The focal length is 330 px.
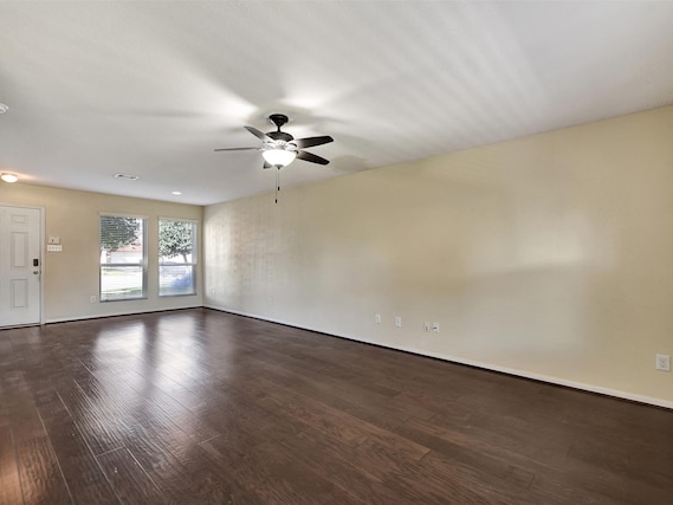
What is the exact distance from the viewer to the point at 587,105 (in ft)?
8.88

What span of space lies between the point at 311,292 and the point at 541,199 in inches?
134

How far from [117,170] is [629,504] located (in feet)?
19.0

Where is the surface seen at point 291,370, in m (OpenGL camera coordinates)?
(-0.48, -1.25, -3.49)

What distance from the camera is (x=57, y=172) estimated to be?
4.53m

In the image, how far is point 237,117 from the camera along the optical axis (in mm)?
2837

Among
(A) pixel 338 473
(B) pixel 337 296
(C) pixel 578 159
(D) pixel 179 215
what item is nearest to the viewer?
(A) pixel 338 473

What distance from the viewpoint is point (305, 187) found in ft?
18.1

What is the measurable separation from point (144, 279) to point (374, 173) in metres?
5.26

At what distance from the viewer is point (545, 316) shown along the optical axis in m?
3.24

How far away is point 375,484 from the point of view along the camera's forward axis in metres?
1.77

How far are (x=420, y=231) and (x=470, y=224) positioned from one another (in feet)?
1.99

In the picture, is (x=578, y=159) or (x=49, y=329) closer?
(x=578, y=159)

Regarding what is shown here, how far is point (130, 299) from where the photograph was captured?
6569 millimetres

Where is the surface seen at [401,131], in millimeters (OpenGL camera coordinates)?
(630, 1176, -3256)

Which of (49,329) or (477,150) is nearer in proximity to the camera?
(477,150)

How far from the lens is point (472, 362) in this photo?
3.70 meters

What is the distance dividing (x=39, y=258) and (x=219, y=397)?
16.3 feet

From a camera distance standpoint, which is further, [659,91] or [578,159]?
[578,159]

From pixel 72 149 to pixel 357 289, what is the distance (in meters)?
3.85

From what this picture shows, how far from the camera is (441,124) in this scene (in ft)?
10.2

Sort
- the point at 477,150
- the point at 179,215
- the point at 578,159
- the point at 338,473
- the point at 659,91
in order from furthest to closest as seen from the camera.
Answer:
the point at 179,215 > the point at 477,150 > the point at 578,159 > the point at 659,91 > the point at 338,473

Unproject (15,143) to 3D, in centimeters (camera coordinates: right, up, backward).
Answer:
(-338, 115, -338)
